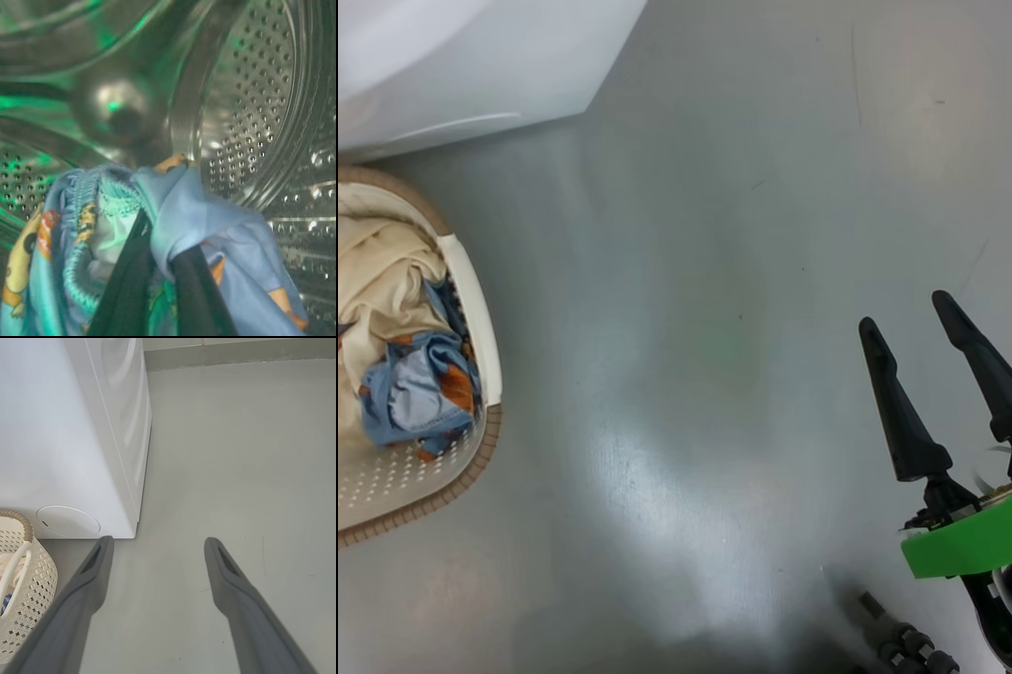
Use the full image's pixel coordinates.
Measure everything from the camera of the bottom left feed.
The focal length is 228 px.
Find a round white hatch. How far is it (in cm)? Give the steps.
Pixel: (67, 521)
Edge pixels: (38, 522), (98, 522)
Size in pixels = 98 - 38 = 60 px
True size ≈ 10.5 cm
Depth = focal length · true size / size in pixels = 228 · 10.5 / 60 = 39.9 cm
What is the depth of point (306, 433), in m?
0.54
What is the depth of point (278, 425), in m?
0.57
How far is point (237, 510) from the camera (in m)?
0.44
